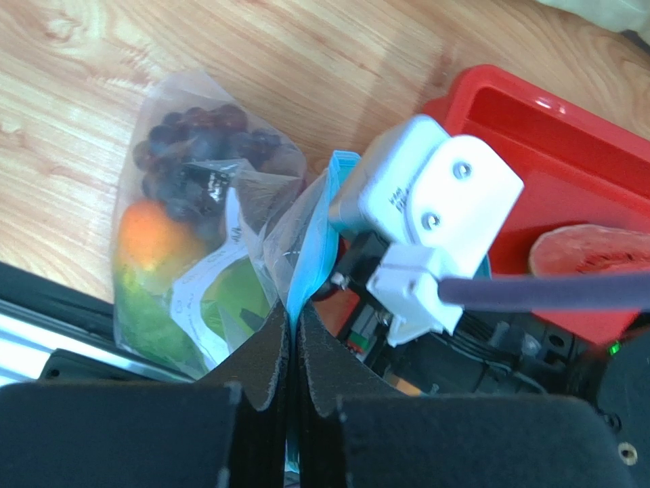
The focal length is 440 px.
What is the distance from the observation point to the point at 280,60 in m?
0.32

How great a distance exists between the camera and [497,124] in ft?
1.18

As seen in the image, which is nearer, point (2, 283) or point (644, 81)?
point (2, 283)

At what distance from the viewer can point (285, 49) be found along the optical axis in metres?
0.32

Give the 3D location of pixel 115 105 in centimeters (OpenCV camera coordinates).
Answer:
(-14.8, -9.8, 30.0)

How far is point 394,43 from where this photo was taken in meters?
0.34

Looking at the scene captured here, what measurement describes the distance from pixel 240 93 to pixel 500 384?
10.08 inches

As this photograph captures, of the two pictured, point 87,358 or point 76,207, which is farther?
point 87,358

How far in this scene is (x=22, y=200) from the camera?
0.977 ft

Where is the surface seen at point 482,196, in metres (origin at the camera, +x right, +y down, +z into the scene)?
(0.047, -0.014, 0.135)

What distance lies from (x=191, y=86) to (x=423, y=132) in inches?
9.01

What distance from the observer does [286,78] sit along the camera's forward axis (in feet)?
1.07

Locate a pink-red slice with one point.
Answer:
(607, 249)

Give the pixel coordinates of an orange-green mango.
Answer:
[150,242]

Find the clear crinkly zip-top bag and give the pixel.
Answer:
(186, 266)

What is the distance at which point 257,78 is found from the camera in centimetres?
32.2

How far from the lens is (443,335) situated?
185mm

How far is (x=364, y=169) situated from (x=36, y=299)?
0.30m

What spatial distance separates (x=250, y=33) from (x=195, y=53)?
0.04 meters

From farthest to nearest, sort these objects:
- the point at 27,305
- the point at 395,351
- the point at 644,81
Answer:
the point at 644,81
the point at 27,305
the point at 395,351
